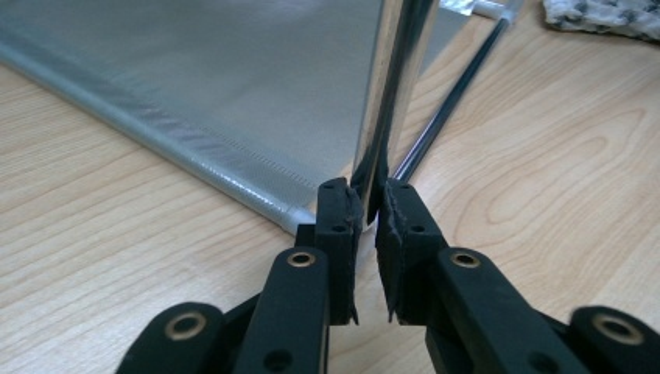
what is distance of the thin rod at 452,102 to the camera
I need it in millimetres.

201 millimetres

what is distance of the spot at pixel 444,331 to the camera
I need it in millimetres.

70 millimetres

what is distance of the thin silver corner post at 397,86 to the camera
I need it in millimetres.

72 millimetres

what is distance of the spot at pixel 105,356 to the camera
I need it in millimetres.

107 millimetres

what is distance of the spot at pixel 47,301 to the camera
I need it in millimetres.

116 millimetres

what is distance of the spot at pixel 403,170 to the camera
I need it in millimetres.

163 millimetres

